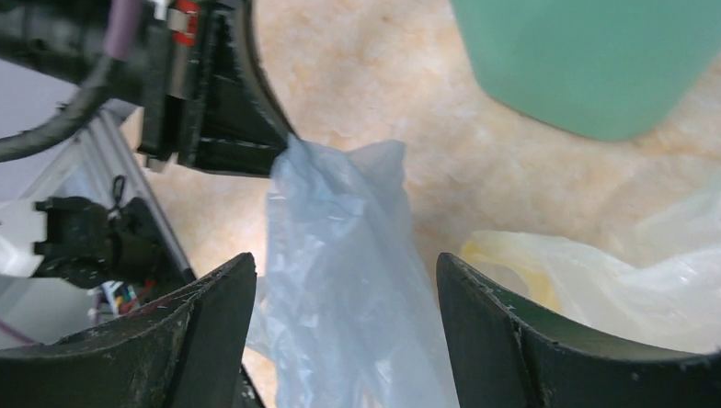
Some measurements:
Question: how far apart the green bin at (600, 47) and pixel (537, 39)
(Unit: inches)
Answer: 1.5

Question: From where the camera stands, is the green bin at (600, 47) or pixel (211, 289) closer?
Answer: pixel (211, 289)

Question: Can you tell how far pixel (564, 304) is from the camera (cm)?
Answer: 25.1

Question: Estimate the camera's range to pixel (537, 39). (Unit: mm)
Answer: 257

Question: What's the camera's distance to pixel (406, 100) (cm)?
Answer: 45.0

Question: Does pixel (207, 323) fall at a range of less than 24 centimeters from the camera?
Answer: Yep.

